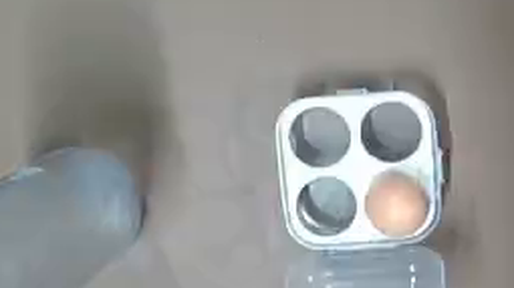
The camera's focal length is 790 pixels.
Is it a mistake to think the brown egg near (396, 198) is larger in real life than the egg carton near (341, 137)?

Yes

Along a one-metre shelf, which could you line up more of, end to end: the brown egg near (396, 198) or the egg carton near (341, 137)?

The brown egg

